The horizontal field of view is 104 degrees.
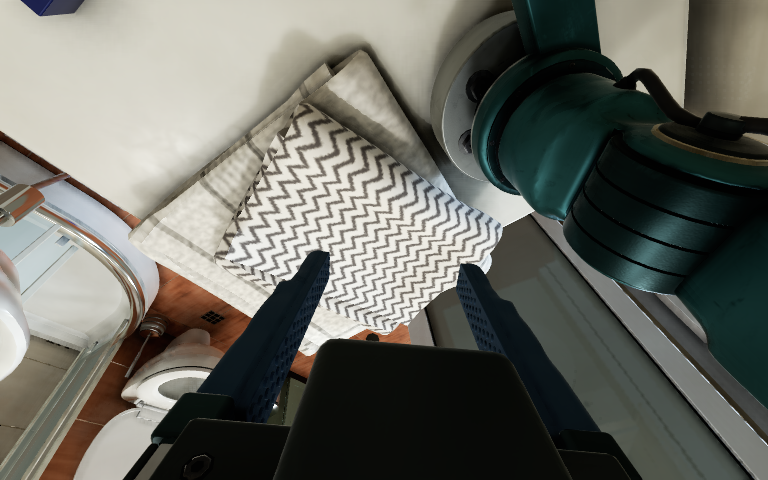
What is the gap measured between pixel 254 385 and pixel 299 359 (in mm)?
2306

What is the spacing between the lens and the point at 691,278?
13.7 centimetres

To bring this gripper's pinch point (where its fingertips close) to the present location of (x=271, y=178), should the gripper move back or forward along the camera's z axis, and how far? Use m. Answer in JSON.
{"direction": "forward", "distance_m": 0.105}

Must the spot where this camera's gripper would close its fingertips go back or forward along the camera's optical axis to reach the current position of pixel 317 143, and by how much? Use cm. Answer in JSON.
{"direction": "forward", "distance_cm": 8.2}

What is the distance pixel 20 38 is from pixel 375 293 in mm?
389

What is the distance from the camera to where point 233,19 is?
0.817 ft

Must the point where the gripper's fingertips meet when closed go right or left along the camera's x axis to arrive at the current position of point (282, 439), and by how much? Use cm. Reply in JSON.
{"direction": "left", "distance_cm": 2.4}

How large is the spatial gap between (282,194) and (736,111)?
488mm

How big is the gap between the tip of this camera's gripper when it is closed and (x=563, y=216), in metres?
0.120

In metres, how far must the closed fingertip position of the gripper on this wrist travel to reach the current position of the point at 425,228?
0.157

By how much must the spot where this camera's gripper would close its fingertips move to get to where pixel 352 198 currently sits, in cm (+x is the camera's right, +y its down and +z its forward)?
(-3.6, -5.7, 12.3)

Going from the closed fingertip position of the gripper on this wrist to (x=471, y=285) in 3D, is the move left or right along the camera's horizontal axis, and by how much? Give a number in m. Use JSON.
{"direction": "right", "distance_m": 0.035}

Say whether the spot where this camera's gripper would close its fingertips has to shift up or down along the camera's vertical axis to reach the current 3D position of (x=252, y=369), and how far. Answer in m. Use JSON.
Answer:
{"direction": "down", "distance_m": 0.018}

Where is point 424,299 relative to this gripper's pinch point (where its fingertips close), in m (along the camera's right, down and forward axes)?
(0.048, 0.061, 0.229)

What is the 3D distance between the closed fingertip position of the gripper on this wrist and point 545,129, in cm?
12.8

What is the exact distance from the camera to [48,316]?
4.819 feet

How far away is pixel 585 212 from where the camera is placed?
0.161 meters

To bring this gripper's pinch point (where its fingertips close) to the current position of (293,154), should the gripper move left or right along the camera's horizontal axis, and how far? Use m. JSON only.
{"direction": "left", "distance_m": 0.082}

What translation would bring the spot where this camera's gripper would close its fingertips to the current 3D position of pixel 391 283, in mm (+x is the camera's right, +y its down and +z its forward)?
(4, 38, 213)

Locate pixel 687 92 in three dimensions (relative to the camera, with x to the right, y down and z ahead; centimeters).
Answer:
(37.1, -18.0, 36.9)
